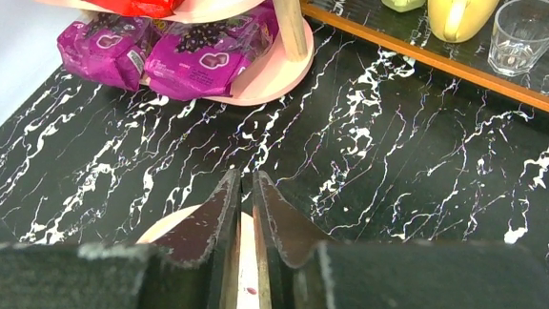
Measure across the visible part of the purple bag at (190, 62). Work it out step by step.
Physical size ~ 17.7 cm
Edges: (146, 73), (273, 42)
Size in pixels = sqrt((273 - 146)**2 + (73 - 42)**2) = 131 px
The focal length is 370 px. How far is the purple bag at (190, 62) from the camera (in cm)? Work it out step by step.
Depth = focal length * physical size / size in pixels = 370 * 17.7 / 131 = 50.0 cm
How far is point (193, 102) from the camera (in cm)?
56.6
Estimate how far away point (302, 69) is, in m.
0.509
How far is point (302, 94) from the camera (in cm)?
52.5
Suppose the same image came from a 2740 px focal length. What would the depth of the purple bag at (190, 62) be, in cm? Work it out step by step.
Depth = focal length * physical size / size in pixels = 2740 * 17.7 / 131 = 370.2 cm
